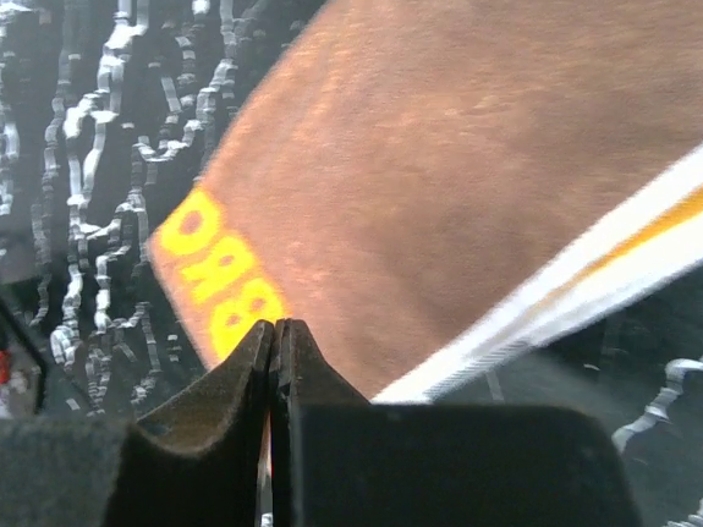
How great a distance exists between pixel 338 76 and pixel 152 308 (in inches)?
7.11

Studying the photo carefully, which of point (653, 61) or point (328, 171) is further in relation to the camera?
point (328, 171)

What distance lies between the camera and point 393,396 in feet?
0.637

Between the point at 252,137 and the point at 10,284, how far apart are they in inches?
12.49

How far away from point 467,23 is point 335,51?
0.048m

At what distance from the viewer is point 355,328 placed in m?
0.200

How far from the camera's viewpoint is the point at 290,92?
20.5cm

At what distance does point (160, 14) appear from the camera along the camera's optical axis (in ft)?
0.801

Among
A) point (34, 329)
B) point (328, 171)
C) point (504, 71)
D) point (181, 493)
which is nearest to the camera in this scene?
point (181, 493)

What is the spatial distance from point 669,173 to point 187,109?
0.197 meters

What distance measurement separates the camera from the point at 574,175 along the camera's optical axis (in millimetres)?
158

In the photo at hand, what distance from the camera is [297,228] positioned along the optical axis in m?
0.205

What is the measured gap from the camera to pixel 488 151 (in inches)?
6.68

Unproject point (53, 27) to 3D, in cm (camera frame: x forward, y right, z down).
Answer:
(29.8, -17.6, -14.0)

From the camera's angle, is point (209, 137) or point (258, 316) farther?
point (209, 137)

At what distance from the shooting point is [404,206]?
182 millimetres

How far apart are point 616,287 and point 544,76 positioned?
0.064 metres

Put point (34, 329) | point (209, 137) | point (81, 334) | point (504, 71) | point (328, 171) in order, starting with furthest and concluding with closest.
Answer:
point (34, 329)
point (81, 334)
point (209, 137)
point (328, 171)
point (504, 71)

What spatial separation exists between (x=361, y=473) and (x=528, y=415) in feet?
0.039

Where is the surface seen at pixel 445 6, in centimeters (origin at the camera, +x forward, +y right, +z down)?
(17.1, 2.9, -8.1)

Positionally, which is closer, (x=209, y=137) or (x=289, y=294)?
(x=289, y=294)

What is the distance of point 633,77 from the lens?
149mm

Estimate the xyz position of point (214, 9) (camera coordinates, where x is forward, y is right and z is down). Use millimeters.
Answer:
(225, -60, -110)
